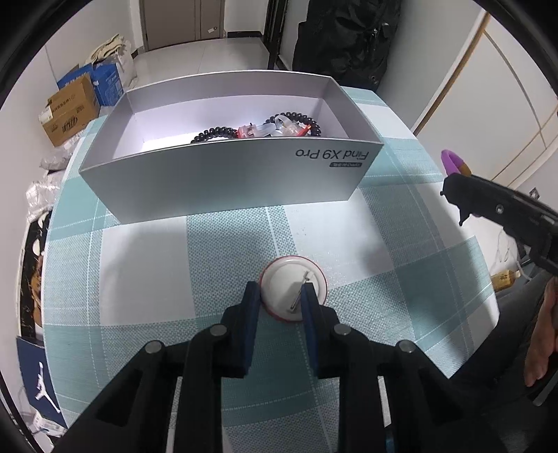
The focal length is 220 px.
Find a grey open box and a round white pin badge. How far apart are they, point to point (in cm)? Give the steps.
Grey open box: at (223, 181), depth ≈ 11.9 cm
Round white pin badge: at (284, 282), depth ≈ 12.7 cm
Difference in the image plane ≈ 6.9 cm
Depth difference = 12.7 − 11.9 = 0.8 cm
Total distance = √(difference in the image plane² + depth difference²) = √(6.9² + 0.8²) = 6.9 cm
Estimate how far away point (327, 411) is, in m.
0.10
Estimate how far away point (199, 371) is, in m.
0.06
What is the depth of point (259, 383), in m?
0.10
